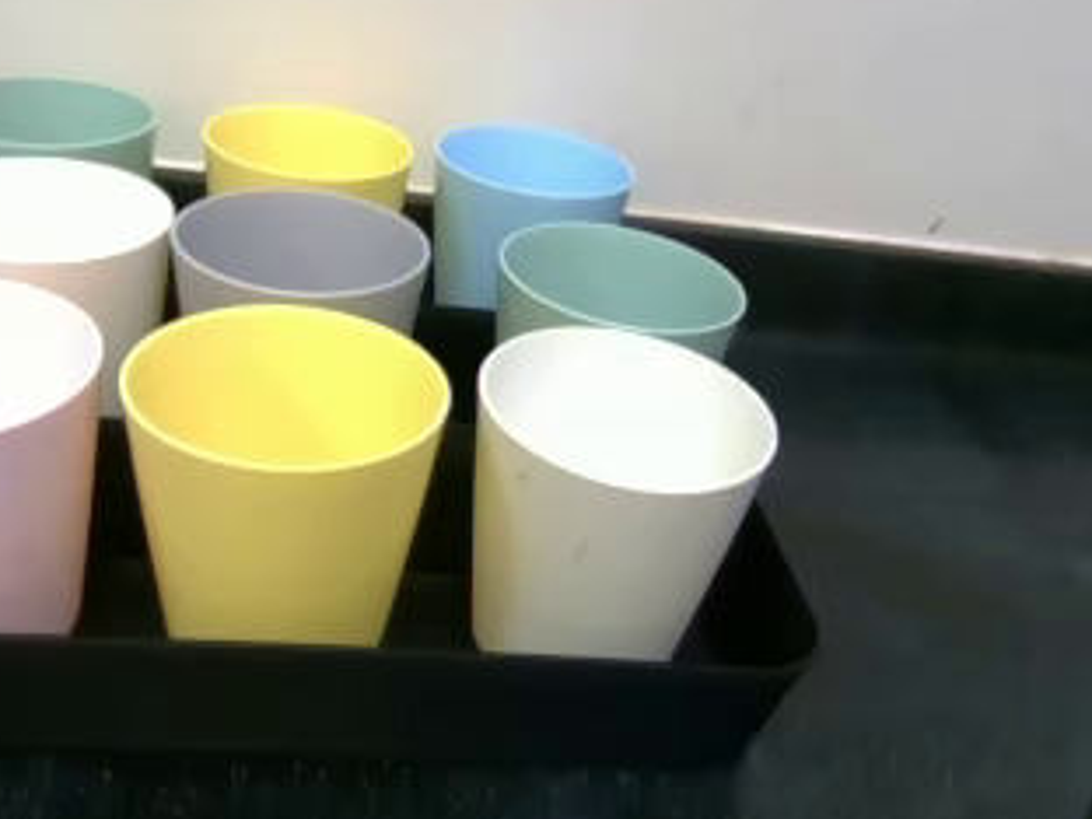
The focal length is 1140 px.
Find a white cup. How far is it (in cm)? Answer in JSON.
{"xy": [624, 400], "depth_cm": 32.5}
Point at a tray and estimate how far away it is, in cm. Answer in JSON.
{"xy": [110, 687], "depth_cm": 26.7}
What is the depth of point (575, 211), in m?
0.423
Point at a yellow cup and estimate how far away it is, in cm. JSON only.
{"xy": [281, 397], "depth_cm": 30.7}
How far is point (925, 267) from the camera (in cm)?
55.6
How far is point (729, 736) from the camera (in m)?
0.300
